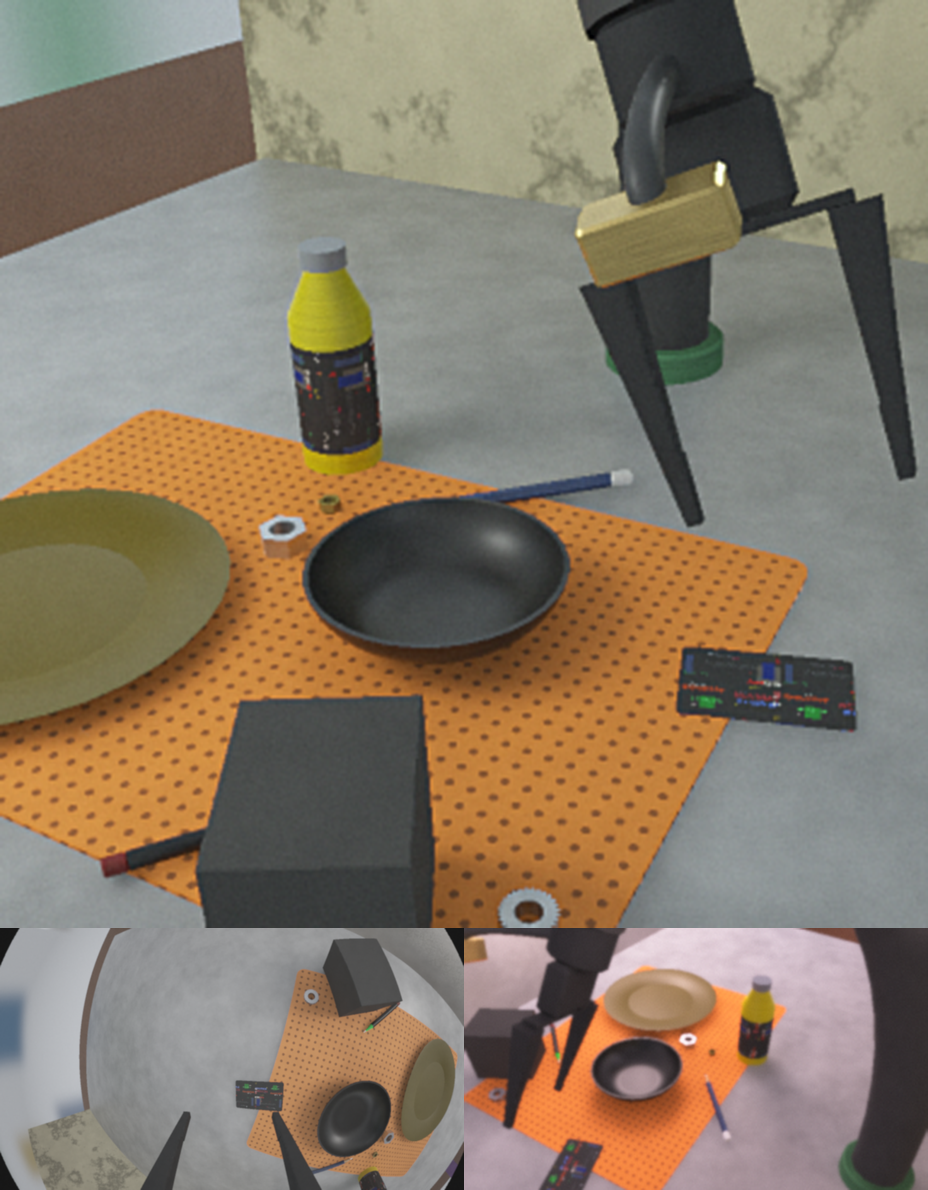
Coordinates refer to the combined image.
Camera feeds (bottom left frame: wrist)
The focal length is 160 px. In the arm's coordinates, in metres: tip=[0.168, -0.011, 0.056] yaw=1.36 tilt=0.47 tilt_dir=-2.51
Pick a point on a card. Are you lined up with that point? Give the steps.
Card: at (259, 1095)
Where the gripper would land: (255, 1085)
Error right in the picture ≈ 0.009 m
Error up in the picture ≈ -0.018 m
Picture right, in the arm's axes = (cos(yaw), sin(yaw)) = (cos(1.36), sin(1.36)) = (0.209, 0.978)
Picture up, in the arm's axes = (-sin(yaw), cos(yaw)) = (-0.978, 0.209)
Move = error right × picture right + error up × picture up = 0.009 × (0.209, 0.978) + (-0.018) × (-0.978, 0.209) = (0.019, 0.005) m
Goal = tip + move = (0.168, -0.011) + (0.019, 0.005) = (0.187, -0.006) m
Length of the move = √(0.019² + 0.005²) = 0.01965 m
Lined up (within 0.02 m)? 0.01965 < 0.02, so yes
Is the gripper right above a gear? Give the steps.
Gear: at (312, 993)
Where the gripper would land: (255, 1085)
Error right in the picture ≈ 0.095 m
Error up in the picture ≈ 0.157 m
Picture right, in the arm's axes = (cos(yaw), sin(yaw)) = (cos(1.36), sin(1.36)) = (0.209, 0.978)
Picture up, in the arm's axes = (-sin(yaw), cos(yaw)) = (-0.978, 0.209)
Move = error right × picture right + error up × picture up = 0.095 × (0.209, 0.978) + 0.157 × (-0.978, 0.209) = (-0.134, 0.126) m
Goal = tip + move = (0.168, -0.011) + (-0.134, 0.126) = (0.034, 0.115) m
Length of the move = √((-0.134)² + 0.126²) = 0.184 m
Lined up (within 0.02 m)? 0.184 ≥ 0.02, so no
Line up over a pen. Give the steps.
Pen: at (383, 1016)
Where the gripper would land: (255, 1085)
Error right in the picture ≈ 0.228 m
Error up in the picture ≈ 0.130 m
Picture right, in the arm's axes = (cos(yaw), sin(yaw)) = (cos(1.36), sin(1.36)) = (0.209, 0.978)
Picture up, in the arm's axes = (-sin(yaw), cos(yaw)) = (-0.978, 0.209)
Move = error right × picture right + error up × picture up = 0.228 × (0.209, 0.978) + 0.130 × (-0.978, 0.209) = (-0.079, 0.250) m
Goal = tip + move = (0.168, -0.011) + (-0.079, 0.250) = (0.089, 0.239) m
Length of the move = √((-0.079)² + 0.250²) = 0.262 m
Lined up before the move (within 0.02 m)? 0.262 ≥ 0.02, so no
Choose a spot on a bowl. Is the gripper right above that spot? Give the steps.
Bowl: at (354, 1118)
Where the gripper would land: (255, 1085)
Error right in the picture ≈ 0.192 m
Error up in the picture ≈ -0.052 m
Picture right, in the arm's axes = (cos(yaw), sin(yaw)) = (cos(1.36), sin(1.36)) = (0.209, 0.978)
Picture up, in the arm's axes = (-sin(yaw), cos(yaw)) = (-0.978, 0.209)
Move = error right × picture right + error up × picture up = 0.192 × (0.209, 0.978) + (-0.052) × (-0.978, 0.209) = (0.091, 0.177) m
Goal = tip + move = (0.168, -0.011) + (0.091, 0.177) = (0.259, 0.166) m
Length of the move = √(0.091² + 0.177²) = 0.199 m
Lined up (within 0.02 m)? 0.199 ≥ 0.02, so no
